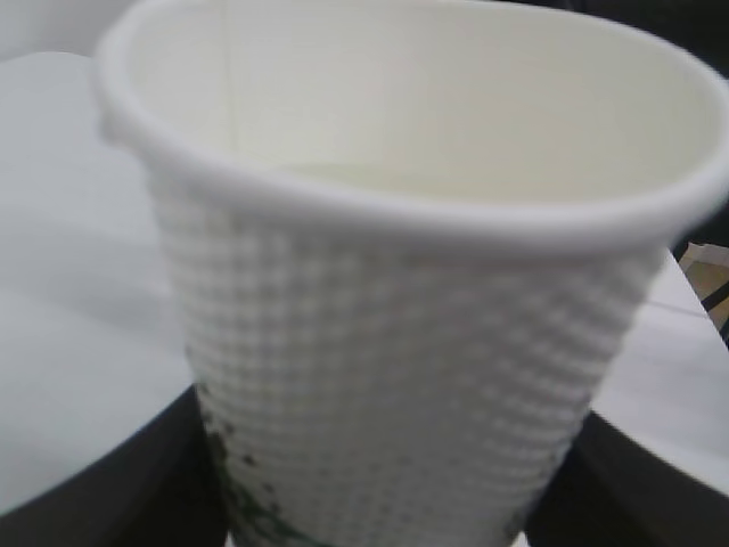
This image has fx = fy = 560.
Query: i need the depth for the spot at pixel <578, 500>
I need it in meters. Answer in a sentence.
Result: The distance between the lens and the spot at pixel <578, 500> is 0.074 m.
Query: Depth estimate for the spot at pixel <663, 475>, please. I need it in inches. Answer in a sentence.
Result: In this image, the depth of the spot at pixel <663, 475> is roughly 2.7 in.
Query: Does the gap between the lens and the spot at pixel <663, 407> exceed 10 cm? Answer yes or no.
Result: Yes
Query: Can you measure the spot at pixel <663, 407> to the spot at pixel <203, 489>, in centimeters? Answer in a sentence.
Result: The actual distance between the spot at pixel <663, 407> and the spot at pixel <203, 489> is close to 25.9 cm.
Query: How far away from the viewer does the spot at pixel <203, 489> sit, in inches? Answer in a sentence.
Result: The z-distance from the camera to the spot at pixel <203, 489> is 3.1 in.
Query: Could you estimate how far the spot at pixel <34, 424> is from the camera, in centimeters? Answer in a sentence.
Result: In camera coordinates, the spot at pixel <34, 424> has a depth of 19.8 cm.
